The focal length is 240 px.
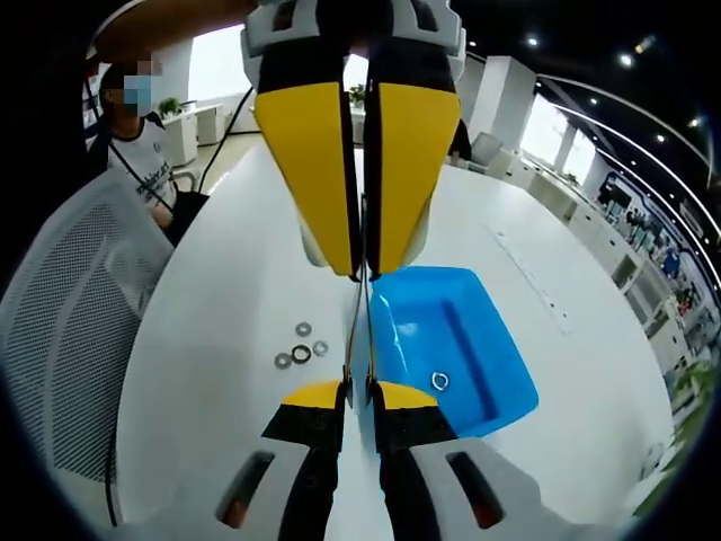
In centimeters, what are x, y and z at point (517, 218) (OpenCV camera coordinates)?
(44.3, -16.4, 56.8)

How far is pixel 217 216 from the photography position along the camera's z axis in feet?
1.080

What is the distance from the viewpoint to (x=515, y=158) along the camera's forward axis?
253.7 cm

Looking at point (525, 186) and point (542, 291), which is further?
point (525, 186)

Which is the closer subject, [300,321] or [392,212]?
[392,212]

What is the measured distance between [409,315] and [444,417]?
18.4 centimetres

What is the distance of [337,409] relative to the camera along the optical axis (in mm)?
78

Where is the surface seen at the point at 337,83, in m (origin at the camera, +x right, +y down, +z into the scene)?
(-0.006, -0.043, 0.041)

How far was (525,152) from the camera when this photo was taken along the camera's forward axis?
314.4 cm

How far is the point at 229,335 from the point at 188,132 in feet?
11.394

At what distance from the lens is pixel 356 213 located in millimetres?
55

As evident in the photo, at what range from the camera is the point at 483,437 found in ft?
0.527

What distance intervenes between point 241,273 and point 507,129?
447.7cm

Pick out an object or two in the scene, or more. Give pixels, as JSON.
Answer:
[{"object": "tweezers", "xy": [354, 328]}]

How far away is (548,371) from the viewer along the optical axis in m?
0.219

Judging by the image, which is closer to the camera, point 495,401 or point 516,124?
point 495,401

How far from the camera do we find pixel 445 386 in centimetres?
19.5

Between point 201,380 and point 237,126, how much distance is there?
15.654 ft
